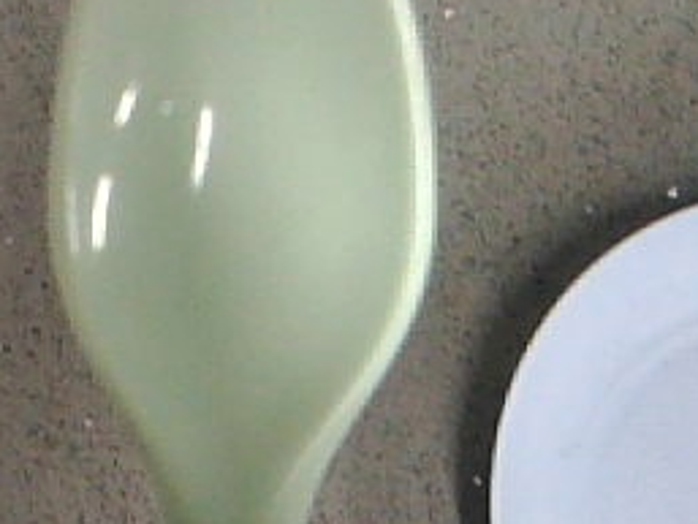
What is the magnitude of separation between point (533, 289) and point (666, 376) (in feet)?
0.16

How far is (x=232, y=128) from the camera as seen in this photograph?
0.13m

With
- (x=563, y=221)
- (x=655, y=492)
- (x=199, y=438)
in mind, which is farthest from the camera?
(x=563, y=221)

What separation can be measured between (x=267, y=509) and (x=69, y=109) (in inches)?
1.69

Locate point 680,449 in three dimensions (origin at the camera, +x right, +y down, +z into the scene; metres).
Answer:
(0.101, 0.058, 0.423)

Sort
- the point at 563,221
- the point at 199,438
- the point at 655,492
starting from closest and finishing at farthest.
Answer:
the point at 199,438, the point at 655,492, the point at 563,221

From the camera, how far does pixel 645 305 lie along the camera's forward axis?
0.43 metres

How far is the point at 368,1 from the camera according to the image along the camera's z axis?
13.3cm

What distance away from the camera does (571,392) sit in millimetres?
415

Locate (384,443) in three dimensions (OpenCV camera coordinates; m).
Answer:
(0.011, 0.057, 0.418)

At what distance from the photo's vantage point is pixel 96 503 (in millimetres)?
397

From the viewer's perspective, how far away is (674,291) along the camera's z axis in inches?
17.12

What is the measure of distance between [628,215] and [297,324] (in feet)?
1.16

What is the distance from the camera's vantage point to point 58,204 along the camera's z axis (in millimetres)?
136

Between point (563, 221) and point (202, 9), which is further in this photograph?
point (563, 221)

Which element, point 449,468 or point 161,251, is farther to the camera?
point 449,468

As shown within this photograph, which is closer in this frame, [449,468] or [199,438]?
[199,438]

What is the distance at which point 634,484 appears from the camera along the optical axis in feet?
1.36

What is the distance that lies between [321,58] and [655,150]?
0.36m

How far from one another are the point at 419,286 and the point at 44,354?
0.30 meters

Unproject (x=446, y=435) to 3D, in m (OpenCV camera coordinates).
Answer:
(0.030, 0.054, 0.422)

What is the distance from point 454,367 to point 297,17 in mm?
309

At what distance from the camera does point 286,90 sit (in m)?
0.13
